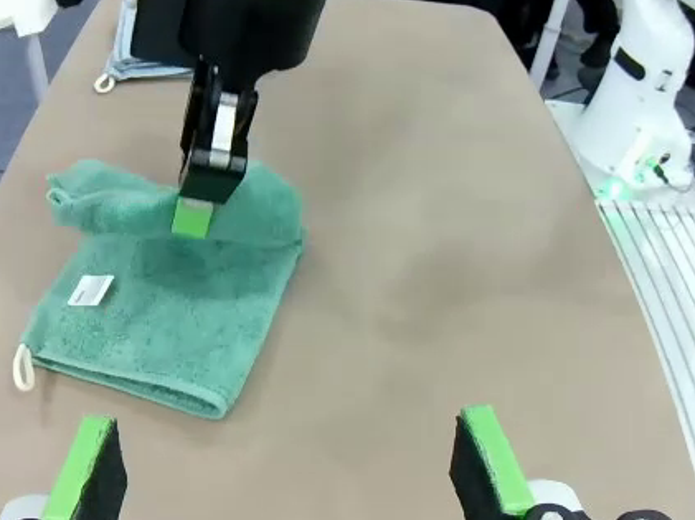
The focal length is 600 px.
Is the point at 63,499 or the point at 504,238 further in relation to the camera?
the point at 504,238

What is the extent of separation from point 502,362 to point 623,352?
11.5 centimetres

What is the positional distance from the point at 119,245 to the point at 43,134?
8.03 inches

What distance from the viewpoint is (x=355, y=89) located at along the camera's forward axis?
2.200 feet

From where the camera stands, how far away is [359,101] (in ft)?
2.149

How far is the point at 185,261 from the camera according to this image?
0.460 meters

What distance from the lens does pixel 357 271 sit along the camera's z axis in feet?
1.603

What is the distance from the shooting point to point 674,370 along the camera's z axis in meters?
0.638

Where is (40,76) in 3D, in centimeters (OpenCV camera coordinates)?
(-65.2, -39.9, 112.9)

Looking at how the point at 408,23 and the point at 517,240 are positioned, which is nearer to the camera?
the point at 517,240

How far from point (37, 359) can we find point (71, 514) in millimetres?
350

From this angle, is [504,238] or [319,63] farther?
[319,63]

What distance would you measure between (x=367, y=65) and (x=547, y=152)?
243 millimetres

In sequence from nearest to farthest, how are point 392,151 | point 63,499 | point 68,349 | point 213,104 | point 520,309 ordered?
point 63,499, point 213,104, point 68,349, point 520,309, point 392,151

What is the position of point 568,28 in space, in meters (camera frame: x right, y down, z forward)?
(1.179, -1.197, 2.843)

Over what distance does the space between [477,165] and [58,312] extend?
421 millimetres

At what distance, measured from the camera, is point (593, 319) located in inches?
19.14

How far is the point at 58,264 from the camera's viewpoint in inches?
17.93

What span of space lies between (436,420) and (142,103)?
0.452m

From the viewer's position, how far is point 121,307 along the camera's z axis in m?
0.428

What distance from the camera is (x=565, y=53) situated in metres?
2.645

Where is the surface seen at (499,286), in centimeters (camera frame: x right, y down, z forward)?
(12.9, 2.2, 49.8)

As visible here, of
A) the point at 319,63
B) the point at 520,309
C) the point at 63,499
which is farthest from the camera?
the point at 319,63
